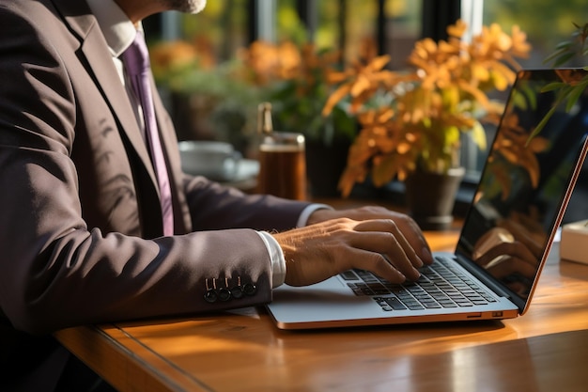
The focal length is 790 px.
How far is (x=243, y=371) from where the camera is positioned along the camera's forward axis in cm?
84

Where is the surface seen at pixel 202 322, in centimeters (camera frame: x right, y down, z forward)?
(-12, 16, 102)

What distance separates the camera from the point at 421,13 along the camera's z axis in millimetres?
2287

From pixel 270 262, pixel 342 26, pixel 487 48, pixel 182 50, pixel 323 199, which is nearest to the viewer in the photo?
pixel 270 262

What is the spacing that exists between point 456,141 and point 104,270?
0.98 meters

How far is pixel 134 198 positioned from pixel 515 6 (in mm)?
1258

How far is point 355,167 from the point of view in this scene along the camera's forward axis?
5.74 ft

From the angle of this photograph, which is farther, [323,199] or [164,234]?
[323,199]

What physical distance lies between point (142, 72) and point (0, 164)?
52 centimetres

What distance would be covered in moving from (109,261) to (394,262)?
15.8 inches

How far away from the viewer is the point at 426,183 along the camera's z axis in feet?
5.75

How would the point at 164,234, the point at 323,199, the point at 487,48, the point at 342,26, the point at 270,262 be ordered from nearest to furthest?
1. the point at 270,262
2. the point at 164,234
3. the point at 487,48
4. the point at 323,199
5. the point at 342,26

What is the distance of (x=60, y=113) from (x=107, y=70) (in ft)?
0.59

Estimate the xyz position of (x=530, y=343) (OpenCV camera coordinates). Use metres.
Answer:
(0.28, 0.18, 0.95)

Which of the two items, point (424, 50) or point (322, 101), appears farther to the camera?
point (322, 101)

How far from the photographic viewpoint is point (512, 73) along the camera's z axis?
173 centimetres

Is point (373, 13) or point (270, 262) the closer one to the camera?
point (270, 262)

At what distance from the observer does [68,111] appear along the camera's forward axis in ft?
3.82

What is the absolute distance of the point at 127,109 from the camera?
1.32 m

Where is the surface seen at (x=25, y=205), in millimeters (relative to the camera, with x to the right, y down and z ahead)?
(-341, 12, 1012)

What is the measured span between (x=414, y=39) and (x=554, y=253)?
1.07 m

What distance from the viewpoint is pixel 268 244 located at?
3.59ft

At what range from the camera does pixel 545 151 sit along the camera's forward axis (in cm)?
126
